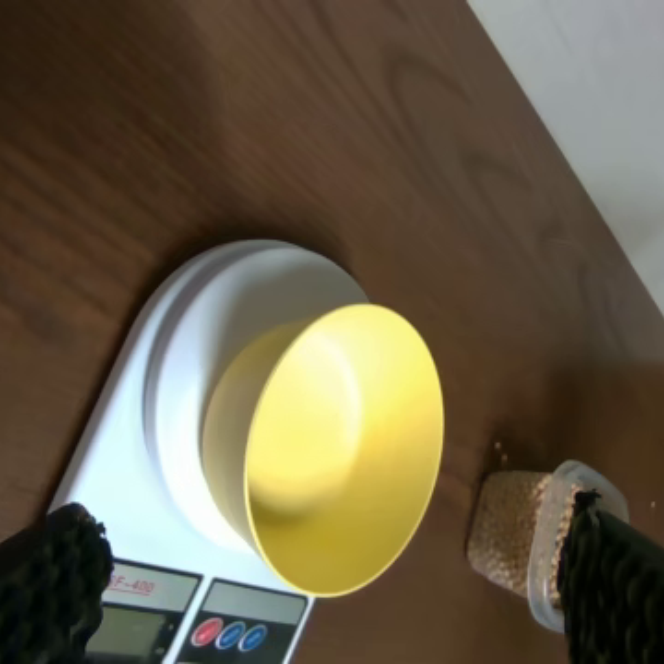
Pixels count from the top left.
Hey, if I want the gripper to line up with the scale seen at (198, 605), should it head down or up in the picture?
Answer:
Down.
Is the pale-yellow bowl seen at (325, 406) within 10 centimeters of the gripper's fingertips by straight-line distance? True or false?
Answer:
False.
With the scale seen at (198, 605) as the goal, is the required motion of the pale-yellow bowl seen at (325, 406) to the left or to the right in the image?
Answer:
Left.
